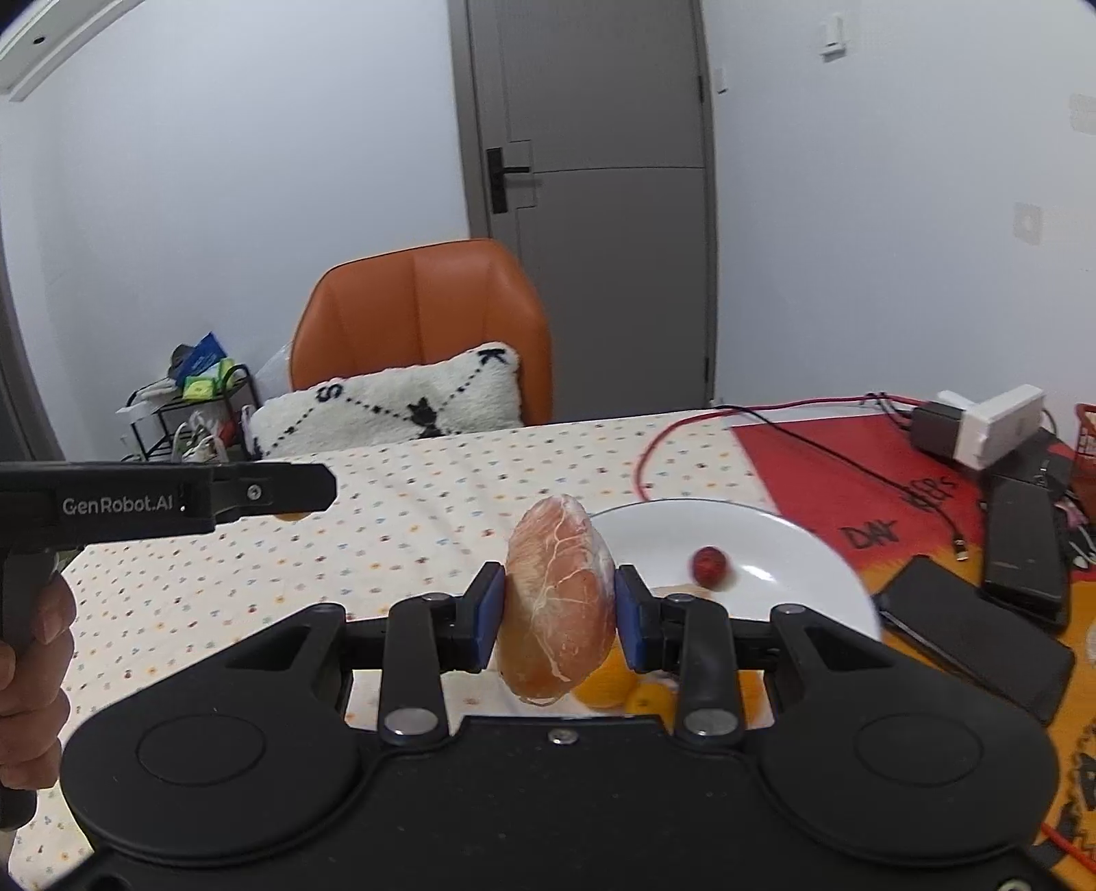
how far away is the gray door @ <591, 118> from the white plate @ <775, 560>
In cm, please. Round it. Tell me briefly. 170 centimeters
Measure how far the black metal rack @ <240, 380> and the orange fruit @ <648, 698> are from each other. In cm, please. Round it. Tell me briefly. I'd say 206 centimeters.
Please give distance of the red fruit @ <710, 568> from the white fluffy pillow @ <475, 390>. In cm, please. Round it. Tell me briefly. My estimate is 61 centimeters.
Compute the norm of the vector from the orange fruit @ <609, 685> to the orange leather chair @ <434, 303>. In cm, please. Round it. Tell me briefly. The distance is about 82 centimeters.
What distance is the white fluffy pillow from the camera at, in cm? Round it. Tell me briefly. Its depth is about 83 centimeters.
